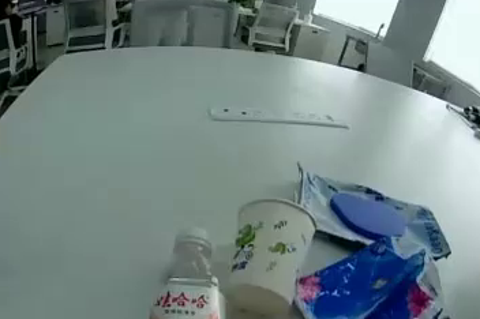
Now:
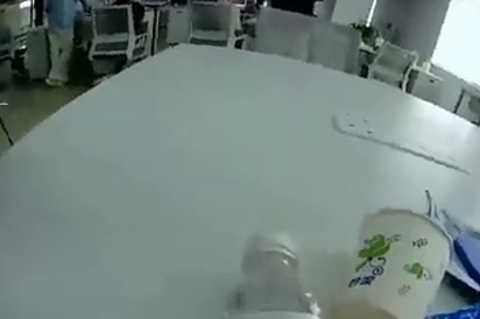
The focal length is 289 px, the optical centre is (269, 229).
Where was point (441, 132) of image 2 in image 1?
[324, 93]
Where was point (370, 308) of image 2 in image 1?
[248, 286]
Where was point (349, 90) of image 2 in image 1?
[229, 69]
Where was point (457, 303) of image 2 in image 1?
[341, 254]
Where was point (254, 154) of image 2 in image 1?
[142, 167]
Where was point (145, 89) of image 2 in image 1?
[36, 121]
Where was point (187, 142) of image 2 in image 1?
[84, 171]
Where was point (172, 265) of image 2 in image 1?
[102, 287]
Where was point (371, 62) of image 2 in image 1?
[251, 24]
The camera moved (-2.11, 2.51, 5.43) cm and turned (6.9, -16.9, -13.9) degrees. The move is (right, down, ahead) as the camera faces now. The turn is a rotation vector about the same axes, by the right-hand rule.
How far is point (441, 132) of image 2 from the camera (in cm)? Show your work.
In image 1: (324, 93)
Lens distortion: too large to triangulate
Estimated depth ≈ 62.0 cm
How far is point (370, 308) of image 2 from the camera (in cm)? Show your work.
In image 1: (248, 286)
Lens distortion: too large to triangulate
Estimated depth ≈ 13.9 cm
